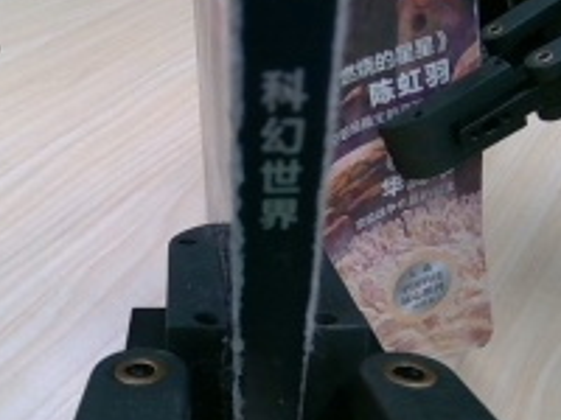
Question: What's the length of the vector from the surface at (172, 222) to the surface at (495, 320)?
Answer: Best guess: 16.0 centimetres.

Question: Give the 3D distance separating the surface at (539, 396) and the surface at (259, 407).
Answer: 22.4 centimetres or so.

Question: Depth-wise, how much farther is the surface at (349, 175) than the surface at (262, 309)?
Answer: Estimated 14.5 centimetres.

Question: Need depth of the surface at (402, 26) from the camera.
Answer: I'd say 18.8 centimetres.

Question: From where this photo was taken, how far away is the surface at (259, 407)?
Answer: 6.3 centimetres, roughly.

Question: How far does the surface at (539, 396) lie from the point of view of this shot?
Answer: About 25.4 centimetres.

